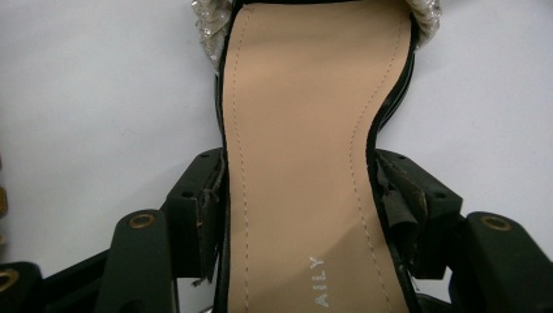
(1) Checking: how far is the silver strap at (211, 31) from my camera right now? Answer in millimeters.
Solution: Its depth is about 97mm.
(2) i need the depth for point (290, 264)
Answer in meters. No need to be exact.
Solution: It's about 0.07m away.
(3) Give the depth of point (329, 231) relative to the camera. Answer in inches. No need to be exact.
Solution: Close to 3in.
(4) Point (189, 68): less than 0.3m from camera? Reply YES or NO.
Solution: YES
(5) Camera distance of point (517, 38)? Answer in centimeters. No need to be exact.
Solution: Its depth is about 14cm.
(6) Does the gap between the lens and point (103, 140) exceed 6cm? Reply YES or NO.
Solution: YES
